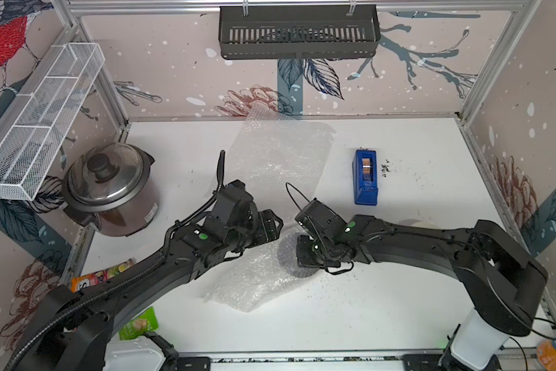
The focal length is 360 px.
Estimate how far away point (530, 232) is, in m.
0.962
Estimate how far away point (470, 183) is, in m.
1.070
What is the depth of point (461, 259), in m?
0.477
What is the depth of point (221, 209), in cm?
65.5
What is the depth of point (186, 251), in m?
0.579
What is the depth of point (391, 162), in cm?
111.1
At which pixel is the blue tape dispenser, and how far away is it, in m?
(364, 165), 1.019 m
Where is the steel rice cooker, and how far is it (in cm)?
(110, 188), 87.0 cm
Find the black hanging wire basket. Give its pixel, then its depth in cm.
(263, 34), 108.3 cm
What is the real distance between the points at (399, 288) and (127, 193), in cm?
68.5
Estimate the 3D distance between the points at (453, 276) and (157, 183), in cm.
82.7
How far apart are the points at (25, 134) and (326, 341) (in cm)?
79.1
